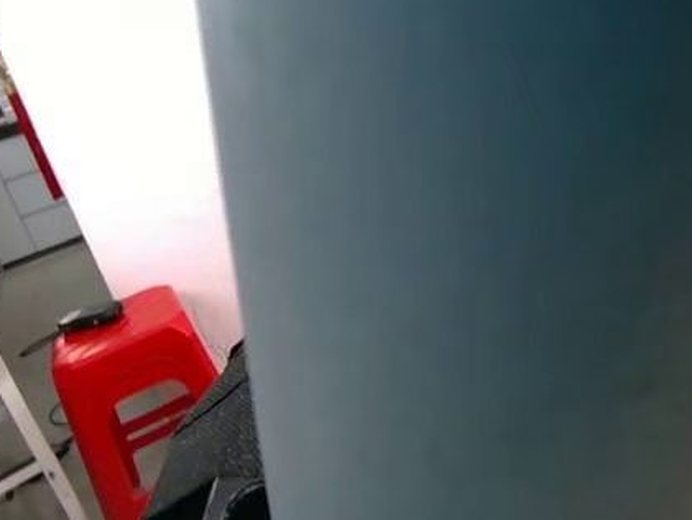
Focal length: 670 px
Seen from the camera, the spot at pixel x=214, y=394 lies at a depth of 0.080m.
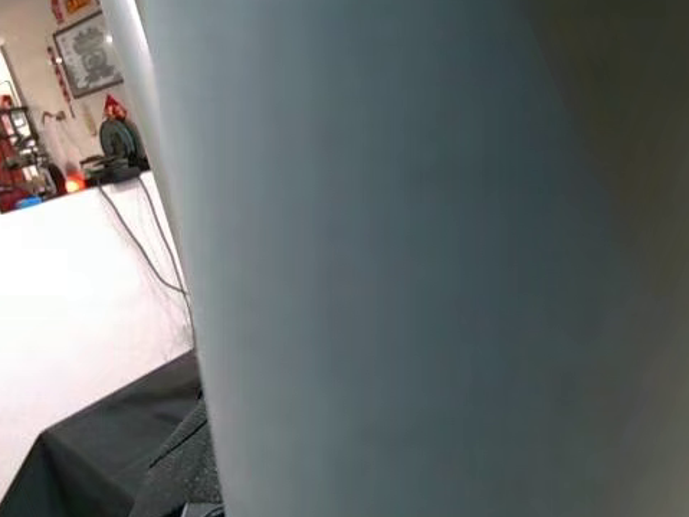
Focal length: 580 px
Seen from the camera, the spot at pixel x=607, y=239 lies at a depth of 0.042m.
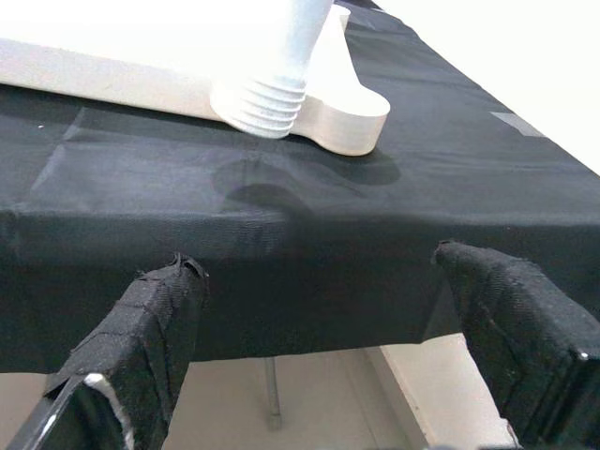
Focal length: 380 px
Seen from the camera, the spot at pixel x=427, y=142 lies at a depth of 0.342m.
